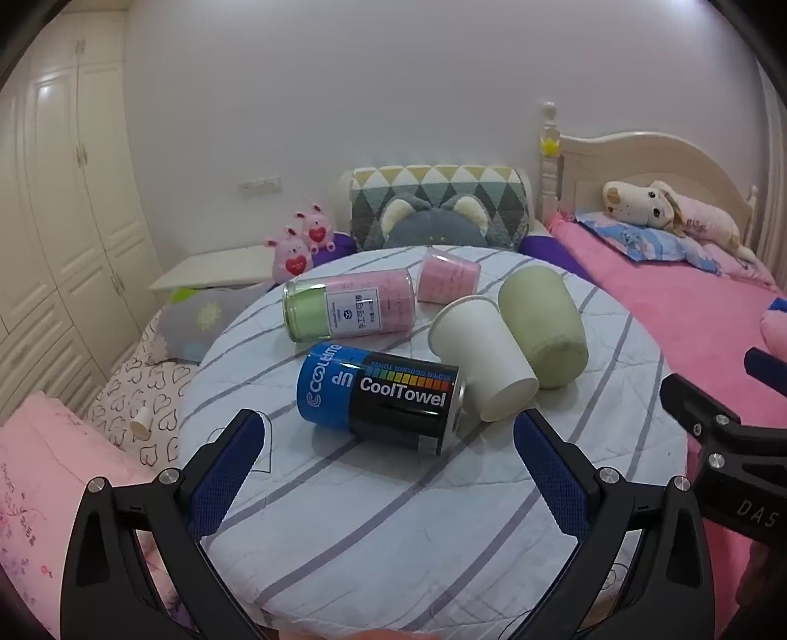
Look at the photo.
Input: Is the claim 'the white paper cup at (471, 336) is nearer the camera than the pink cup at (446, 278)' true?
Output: yes
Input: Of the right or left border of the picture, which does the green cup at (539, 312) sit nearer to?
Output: right
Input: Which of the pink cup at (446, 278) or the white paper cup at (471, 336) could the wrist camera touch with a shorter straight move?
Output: the white paper cup
